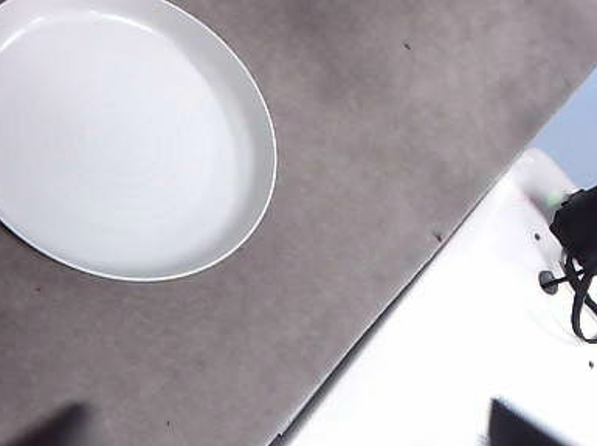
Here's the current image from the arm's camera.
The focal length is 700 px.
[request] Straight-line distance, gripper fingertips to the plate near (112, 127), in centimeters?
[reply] 32.5
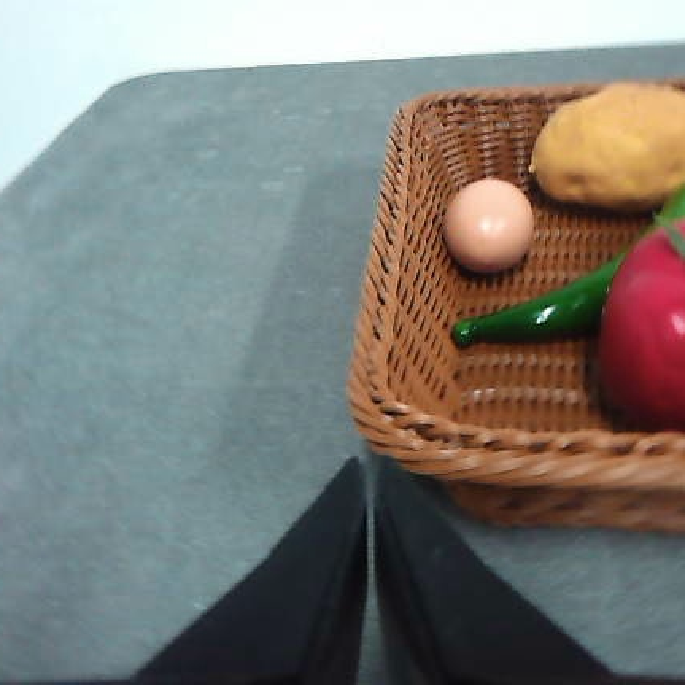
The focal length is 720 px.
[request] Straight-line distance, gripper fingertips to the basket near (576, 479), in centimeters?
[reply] 9.0
